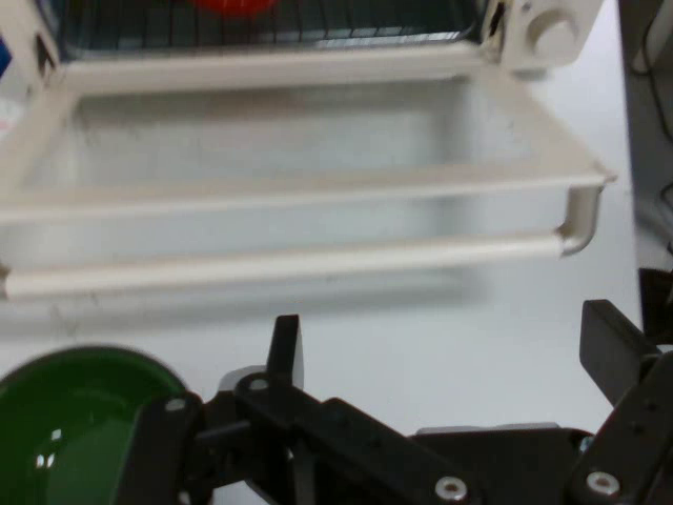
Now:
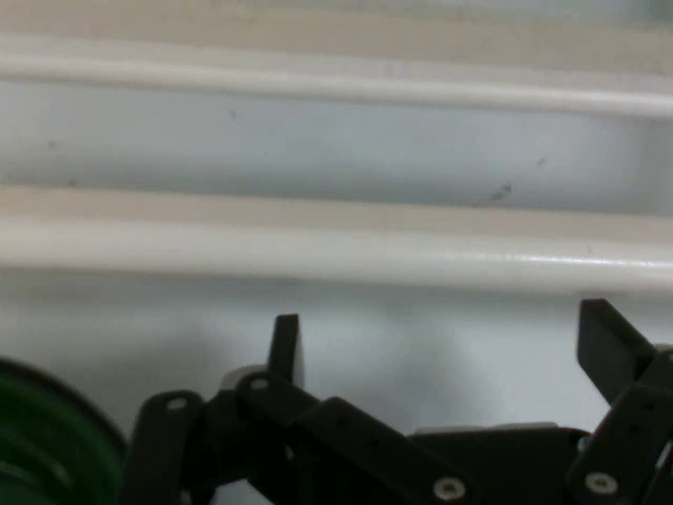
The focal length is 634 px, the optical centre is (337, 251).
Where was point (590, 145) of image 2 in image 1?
[407, 227]
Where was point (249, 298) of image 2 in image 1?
[228, 326]
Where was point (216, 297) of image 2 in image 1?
[210, 327]
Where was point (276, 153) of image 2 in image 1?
[236, 250]
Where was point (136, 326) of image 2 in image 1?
[169, 347]
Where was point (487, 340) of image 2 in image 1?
[359, 334]
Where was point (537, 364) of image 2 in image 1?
[387, 344]
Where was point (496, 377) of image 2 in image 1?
[365, 353]
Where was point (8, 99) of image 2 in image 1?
[90, 238]
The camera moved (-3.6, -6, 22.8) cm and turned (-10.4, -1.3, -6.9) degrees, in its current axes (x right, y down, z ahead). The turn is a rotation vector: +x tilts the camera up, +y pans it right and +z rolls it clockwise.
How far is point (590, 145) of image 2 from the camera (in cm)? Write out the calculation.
In image 1: (407, 227)
Lens distortion: small
Corrected for the turn = (407, 227) rotated by (10.4, 1.3, 6.9) degrees = (433, 120)
Parallax in x = 433 - 590 = -157 px
Pixels from centre = 433 - 337 = 96 px
Depth = (focal length * move right - pixels from centre * move ahead) / parallax = (634 * (-3.6) - 96 * 22.8) / (-157) = (-2282.4 - 2188.8) / (-157) = -4471.2 / (-157) = 28.5 cm
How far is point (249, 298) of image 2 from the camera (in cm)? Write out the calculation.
In image 1: (228, 326)
Lens distortion: small
Corrected for the turn = (228, 326) rotated by (10.4, 1.3, 6.9) degrees = (242, 198)
Parallax in y = 198 - 298 = -100 px
Pixels from centre = 198 - 251 = -53 px
Depth = (focal length * move down - pixels from centre * move ahead) / parallax = (634 * (-6) - (-53) * 22.8) / (-100) = (-3804 - (-1208.4)) / (-100) = -2595.6 / (-100) = 26.0 cm
